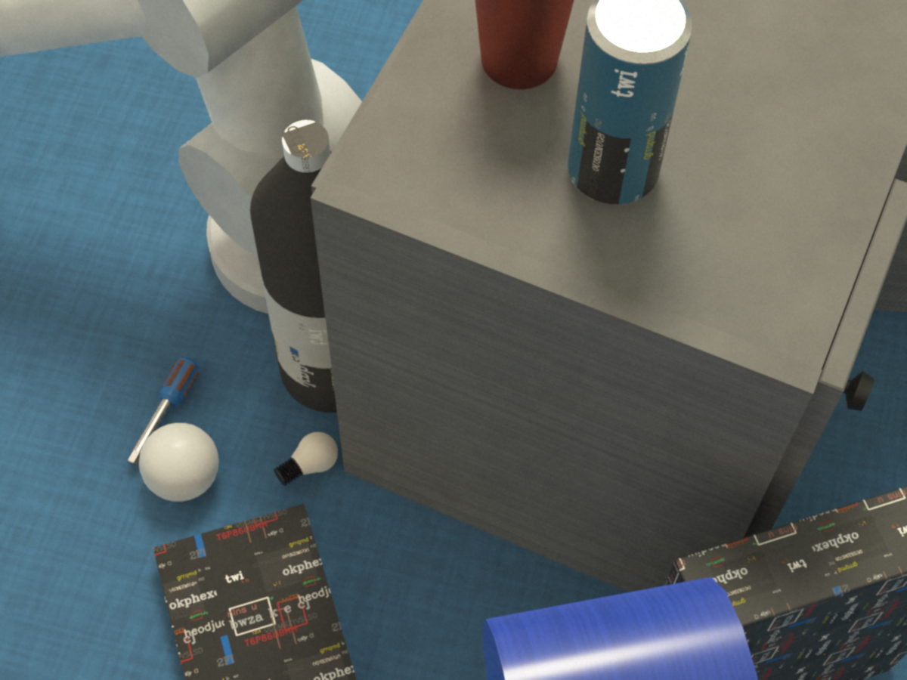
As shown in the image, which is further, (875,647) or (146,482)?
(146,482)

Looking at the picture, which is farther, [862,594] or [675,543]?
[675,543]

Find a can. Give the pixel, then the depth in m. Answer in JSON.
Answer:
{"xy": [626, 97], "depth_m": 0.780}

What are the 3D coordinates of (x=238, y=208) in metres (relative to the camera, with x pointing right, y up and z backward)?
(-0.164, 0.100, -1.162)

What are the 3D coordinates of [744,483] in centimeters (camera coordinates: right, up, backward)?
(17.8, -8.8, -93.3)

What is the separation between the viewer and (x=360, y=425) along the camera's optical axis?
1.12 meters

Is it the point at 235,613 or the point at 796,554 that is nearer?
the point at 796,554

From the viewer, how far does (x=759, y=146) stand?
89.2 cm

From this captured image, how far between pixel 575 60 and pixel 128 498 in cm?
51.9

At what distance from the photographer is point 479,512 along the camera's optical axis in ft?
3.79

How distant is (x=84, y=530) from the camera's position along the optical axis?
1.18m

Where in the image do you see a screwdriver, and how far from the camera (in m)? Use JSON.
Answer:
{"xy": [168, 399], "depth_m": 1.218}

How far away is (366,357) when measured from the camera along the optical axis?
101.5cm

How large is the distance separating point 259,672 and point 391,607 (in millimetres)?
114

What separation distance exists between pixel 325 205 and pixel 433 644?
0.41 m

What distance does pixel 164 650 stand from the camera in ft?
3.73

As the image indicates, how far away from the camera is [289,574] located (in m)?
1.13

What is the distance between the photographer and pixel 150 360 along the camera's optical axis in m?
1.25

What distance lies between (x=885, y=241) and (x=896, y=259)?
0.37 meters
